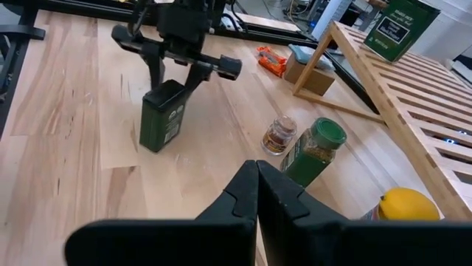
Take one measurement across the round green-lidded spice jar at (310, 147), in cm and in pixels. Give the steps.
Physical size ≈ 4.9 cm
Opposite edges: (299, 139), (329, 162)
Size in the image = √((329 − 299)² + (162 − 139)²) = 38 px
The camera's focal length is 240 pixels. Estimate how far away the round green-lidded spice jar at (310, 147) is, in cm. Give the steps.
Depth = focal length × physical size / size in the image = 240 × 4.9 / 38 = 30.9 cm
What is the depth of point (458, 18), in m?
0.954
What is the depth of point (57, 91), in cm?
33.9
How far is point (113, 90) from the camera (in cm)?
37.5
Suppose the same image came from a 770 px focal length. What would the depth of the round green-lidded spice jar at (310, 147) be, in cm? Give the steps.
Depth = focal length × physical size / size in the image = 770 × 4.9 / 38 = 99.3 cm
